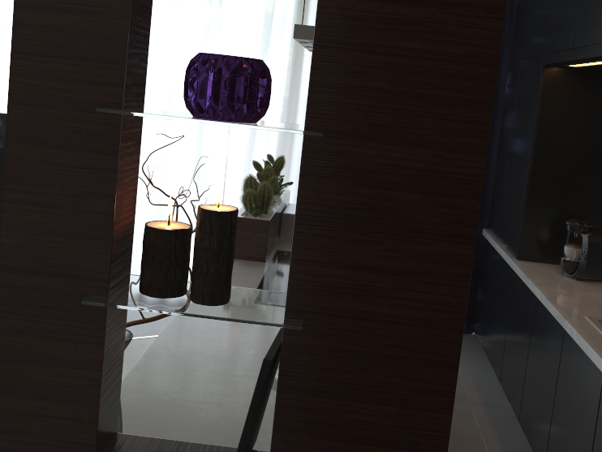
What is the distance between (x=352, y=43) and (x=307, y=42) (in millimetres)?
2160

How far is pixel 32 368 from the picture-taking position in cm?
117

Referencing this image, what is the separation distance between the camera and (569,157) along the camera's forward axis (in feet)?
12.9

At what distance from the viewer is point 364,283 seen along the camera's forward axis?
1098 mm

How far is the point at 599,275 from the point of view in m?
3.70

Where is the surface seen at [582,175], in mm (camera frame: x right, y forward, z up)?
(1576, 3937, 279)

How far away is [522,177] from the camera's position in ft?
13.4

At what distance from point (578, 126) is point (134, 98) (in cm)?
331

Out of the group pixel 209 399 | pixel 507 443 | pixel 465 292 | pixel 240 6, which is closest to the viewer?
pixel 465 292

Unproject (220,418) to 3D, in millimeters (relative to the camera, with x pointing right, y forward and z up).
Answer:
(-201, 1862, -480)

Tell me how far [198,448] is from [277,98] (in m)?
3.99

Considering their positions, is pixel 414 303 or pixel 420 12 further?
pixel 414 303

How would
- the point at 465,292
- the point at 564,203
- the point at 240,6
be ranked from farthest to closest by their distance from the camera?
the point at 240,6
the point at 564,203
the point at 465,292

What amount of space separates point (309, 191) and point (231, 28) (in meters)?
4.12

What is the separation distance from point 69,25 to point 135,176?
26 cm

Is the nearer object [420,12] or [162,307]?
[420,12]

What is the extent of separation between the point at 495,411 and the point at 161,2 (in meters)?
3.43

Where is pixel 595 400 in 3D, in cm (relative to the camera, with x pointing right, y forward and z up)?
(109, 267, -64)

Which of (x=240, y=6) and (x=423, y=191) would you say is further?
(x=240, y=6)

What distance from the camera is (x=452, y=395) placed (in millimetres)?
1121

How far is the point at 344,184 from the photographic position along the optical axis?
1073mm

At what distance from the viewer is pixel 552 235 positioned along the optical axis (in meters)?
4.01

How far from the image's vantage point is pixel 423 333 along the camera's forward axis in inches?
43.6
